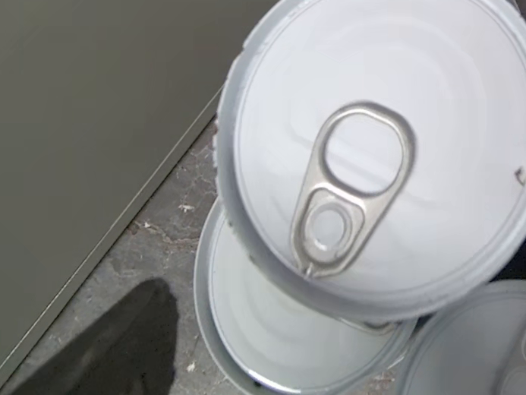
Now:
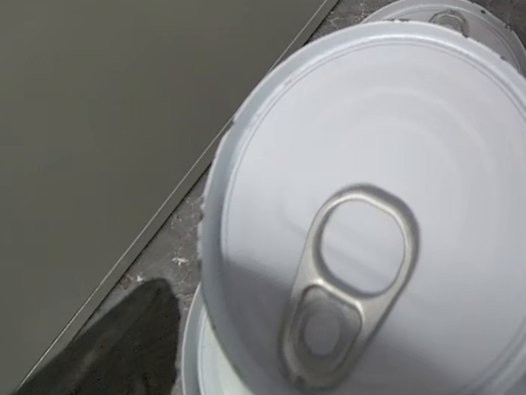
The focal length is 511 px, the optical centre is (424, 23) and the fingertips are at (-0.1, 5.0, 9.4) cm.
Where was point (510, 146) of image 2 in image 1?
[499, 67]
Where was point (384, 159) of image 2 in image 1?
[384, 80]
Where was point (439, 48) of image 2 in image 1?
out of view
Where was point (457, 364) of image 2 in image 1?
[450, 250]
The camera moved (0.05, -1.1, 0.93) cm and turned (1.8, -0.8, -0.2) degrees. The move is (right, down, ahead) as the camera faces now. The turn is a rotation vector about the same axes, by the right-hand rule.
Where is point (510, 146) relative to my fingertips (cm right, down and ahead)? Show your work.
Same point in image 1: (499, 67)
Lens distortion: small
Corrected for the turn = (499, 67) rotated by (-1.8, 0.8, 0.2) degrees = (506, 84)
Shift in y = 84 - 146 = -62 px
Pixels from centre = 84 - 23 = 61 px
Depth = (focal length * move down - pixels from centre * move ahead) / shift = (511 * (-1.1) - 61 * 0.93) / (-62) = (-562.1 - 56.73) / (-62) = -618.83 / (-62) = 10.0 cm
Right of the camera: about 1.7 cm
Down from the camera: about 2.2 cm
Offset = (right, down, depth) - fingertips = (1.7, 2.2, 10.0) - (-0.1, 5.0, 9.4) = (1.8, -2.8, 0.6) cm
Between the fingers? no
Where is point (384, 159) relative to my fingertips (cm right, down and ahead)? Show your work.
Same point in image 1: (384, 80)
Lens distortion: small
Corrected for the turn = (384, 80) rotated by (-1.8, 0.8, 0.2) degrees = (391, 96)
Shift in y = 96 - 159 = -63 px
Pixels from centre = 96 - 23 = 73 px
Depth = (focal length * move down - pixels from centre * move ahead) / shift = (511 * (-1.1) - 73 * 0.93) / (-63) = (-562.1 - 67.89) / (-63) = -629.99 / (-63) = 10.0 cm
Right of the camera: about -0.8 cm
Down from the camera: about 2.5 cm
Offset = (right, down, depth) - fingertips = (-0.8, 2.5, 10.0) - (-0.1, 5.0, 9.4) = (-0.7, -2.5, 0.6) cm
Between the fingers? no
